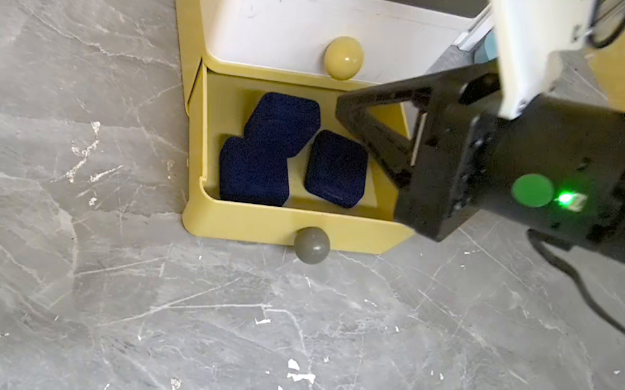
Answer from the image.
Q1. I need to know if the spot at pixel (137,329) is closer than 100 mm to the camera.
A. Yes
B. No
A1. B

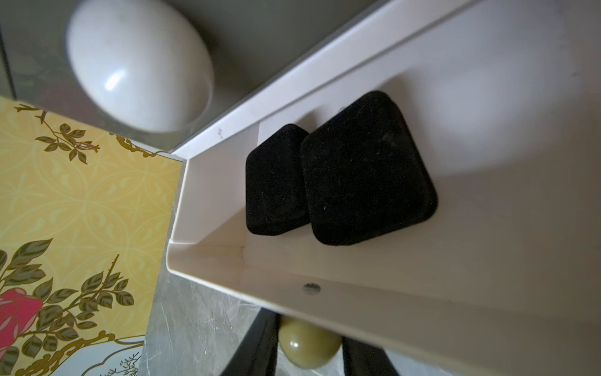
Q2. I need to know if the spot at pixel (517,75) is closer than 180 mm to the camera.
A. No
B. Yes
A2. B

